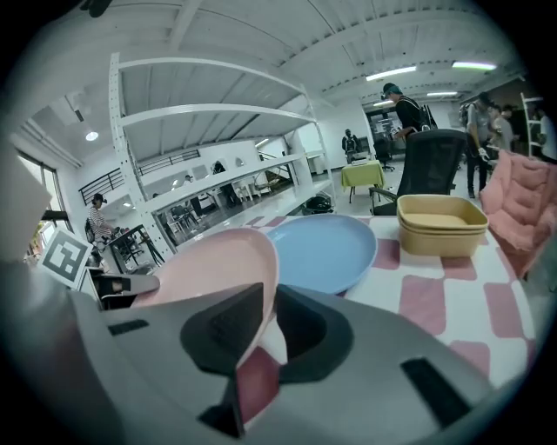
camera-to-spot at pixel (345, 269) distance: 19.1 cm.
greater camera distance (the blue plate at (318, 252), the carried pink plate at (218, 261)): The blue plate.
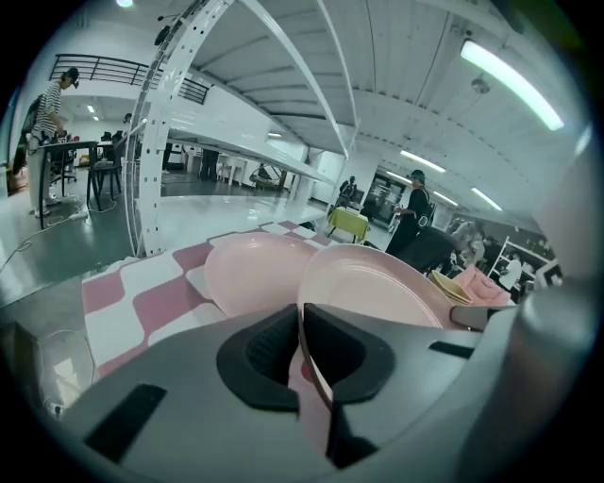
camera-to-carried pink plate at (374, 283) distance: 18.6 cm.
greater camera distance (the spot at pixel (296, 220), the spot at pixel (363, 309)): The spot at pixel (296, 220).
